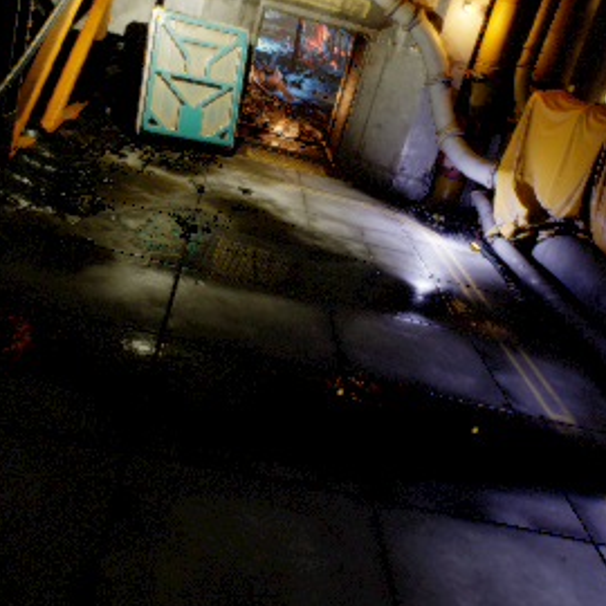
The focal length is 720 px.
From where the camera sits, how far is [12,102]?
7.49 m

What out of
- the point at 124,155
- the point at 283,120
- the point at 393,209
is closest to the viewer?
the point at 124,155

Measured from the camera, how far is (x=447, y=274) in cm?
919

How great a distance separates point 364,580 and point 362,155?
32.0ft

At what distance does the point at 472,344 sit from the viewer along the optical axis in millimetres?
7299

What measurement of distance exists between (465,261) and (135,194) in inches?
179

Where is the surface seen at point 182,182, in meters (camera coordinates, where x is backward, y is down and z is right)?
(-9.71, -1.69, -1.66)

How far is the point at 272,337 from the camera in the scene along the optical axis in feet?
20.3

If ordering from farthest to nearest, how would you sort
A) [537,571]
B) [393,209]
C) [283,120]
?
[283,120] → [393,209] → [537,571]

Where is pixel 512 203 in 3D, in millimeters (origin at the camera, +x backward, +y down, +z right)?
(-10592, -1526, 3100)

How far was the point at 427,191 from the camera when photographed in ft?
43.0

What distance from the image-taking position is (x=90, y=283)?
616 centimetres

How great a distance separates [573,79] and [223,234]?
7.73m

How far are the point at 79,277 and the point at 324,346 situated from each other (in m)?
2.21

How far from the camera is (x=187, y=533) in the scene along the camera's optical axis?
3.87 metres

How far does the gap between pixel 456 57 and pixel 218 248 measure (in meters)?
6.31

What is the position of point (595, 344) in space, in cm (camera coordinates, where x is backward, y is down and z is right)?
(-755, 39, 302)

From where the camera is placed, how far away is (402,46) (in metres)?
11.9

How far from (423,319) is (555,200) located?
11.4 feet

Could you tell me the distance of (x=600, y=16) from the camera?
39.3ft

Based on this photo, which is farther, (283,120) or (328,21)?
(283,120)

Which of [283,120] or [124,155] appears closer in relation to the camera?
[124,155]

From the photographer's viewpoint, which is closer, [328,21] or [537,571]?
[537,571]
